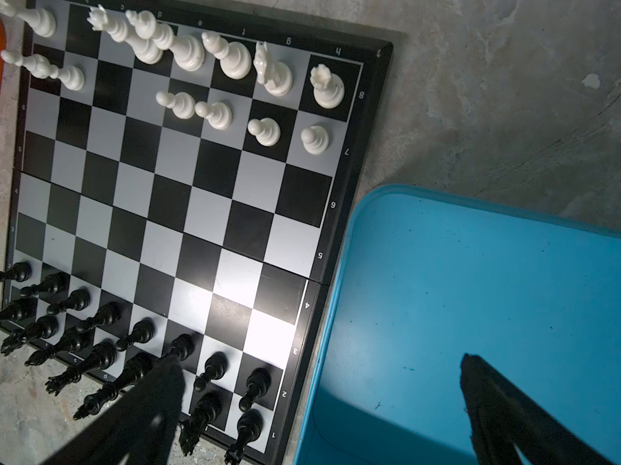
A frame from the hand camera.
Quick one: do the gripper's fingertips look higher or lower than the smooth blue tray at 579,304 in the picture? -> In the picture, the gripper's fingertips appear lower than the smooth blue tray at 579,304.
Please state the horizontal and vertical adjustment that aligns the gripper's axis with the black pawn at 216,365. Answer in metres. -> Shift 0.07 m left and 0.09 m down.
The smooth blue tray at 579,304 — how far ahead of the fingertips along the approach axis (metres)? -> 0.06 m forward.
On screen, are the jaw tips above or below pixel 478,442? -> The jaw tips appear above pixel 478,442 in the picture.
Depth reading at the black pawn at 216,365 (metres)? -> The depth is 0.20 m.
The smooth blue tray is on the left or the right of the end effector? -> Right, as far as I can tell.
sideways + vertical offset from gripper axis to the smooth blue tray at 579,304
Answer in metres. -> You'd move 0.15 m right and 0.03 m down.
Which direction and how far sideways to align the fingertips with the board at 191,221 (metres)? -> Maybe 0.09 m left.
